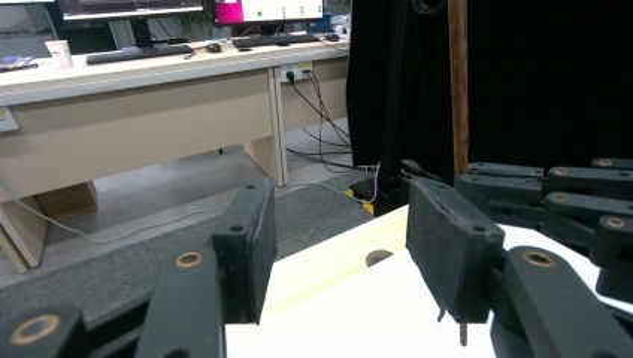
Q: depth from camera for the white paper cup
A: Roughly 126.5 centimeters
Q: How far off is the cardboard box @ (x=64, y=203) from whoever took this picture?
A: Roughly 164.8 centimeters
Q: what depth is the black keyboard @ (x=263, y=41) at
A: Roughly 164.6 centimeters
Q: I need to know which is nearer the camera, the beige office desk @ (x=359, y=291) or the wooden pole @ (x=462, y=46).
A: The wooden pole
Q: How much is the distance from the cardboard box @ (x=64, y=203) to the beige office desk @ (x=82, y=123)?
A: Roughly 67.1 centimeters
